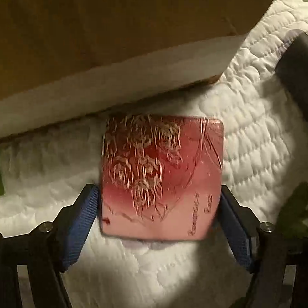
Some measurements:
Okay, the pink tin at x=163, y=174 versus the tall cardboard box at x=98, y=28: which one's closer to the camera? Should be the tall cardboard box.
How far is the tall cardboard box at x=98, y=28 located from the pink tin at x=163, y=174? 7.4 centimetres or so.
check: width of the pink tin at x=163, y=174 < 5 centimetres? No.
